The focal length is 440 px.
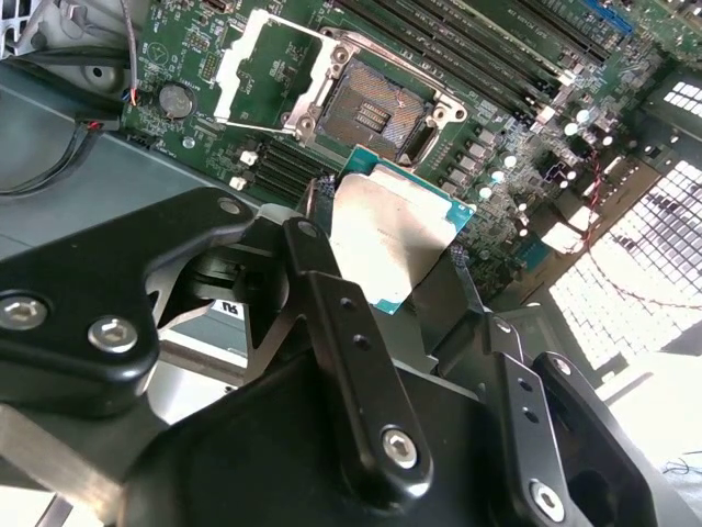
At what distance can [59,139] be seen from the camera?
258 mm

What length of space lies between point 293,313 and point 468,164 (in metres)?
0.225

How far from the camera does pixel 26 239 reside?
0.191m

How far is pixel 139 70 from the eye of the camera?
0.869ft

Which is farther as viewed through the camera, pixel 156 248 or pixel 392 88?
pixel 392 88

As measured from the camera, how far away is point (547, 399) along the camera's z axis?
0.357ft

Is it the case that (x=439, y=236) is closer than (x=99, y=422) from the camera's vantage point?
No

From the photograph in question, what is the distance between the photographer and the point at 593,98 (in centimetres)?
26.6

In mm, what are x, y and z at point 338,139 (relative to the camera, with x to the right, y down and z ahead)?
(-8, -79, 283)

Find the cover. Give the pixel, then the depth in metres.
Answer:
(269, 66), 0.261 metres

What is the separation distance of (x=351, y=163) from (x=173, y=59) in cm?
18.4

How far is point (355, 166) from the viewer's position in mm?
142

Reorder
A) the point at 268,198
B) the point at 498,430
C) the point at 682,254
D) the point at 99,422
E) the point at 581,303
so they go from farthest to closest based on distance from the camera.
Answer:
1. the point at 268,198
2. the point at 581,303
3. the point at 682,254
4. the point at 498,430
5. the point at 99,422

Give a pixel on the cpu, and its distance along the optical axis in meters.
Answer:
(389, 231), 0.147 meters

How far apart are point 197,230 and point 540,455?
0.079m

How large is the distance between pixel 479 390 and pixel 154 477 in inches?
2.82

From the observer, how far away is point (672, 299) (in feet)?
0.734

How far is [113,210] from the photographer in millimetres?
236

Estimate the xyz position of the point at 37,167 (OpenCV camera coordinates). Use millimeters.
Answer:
(-170, -51, 234)
